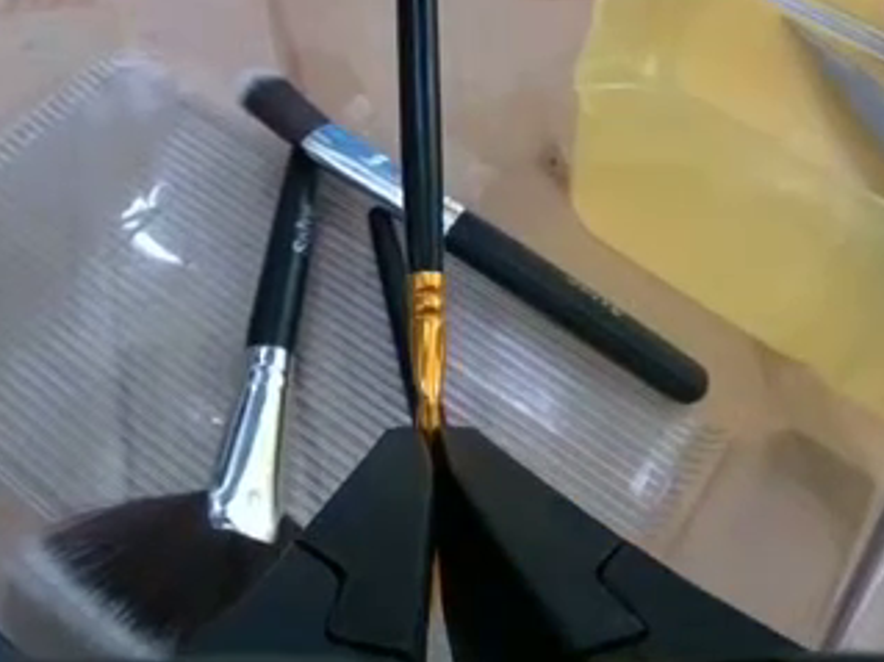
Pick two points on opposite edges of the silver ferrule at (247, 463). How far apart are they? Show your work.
Physical span ≈ 4.7 cm
Edges: (241, 534), (257, 346)
Span in the image = √((257 − 241)² + (534 − 346)²) = 189 px
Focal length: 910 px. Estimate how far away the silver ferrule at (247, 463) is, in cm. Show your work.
Distance from the camera = focal length × physical span / span in the image = 910 × 4.7 / 189 = 22.6 cm
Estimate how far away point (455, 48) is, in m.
0.287
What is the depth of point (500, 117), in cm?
27.3
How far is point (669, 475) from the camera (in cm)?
21.8
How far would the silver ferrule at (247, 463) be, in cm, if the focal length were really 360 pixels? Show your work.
Distance from the camera = focal length × physical span / span in the image = 360 × 4.7 / 189 = 9.0 cm
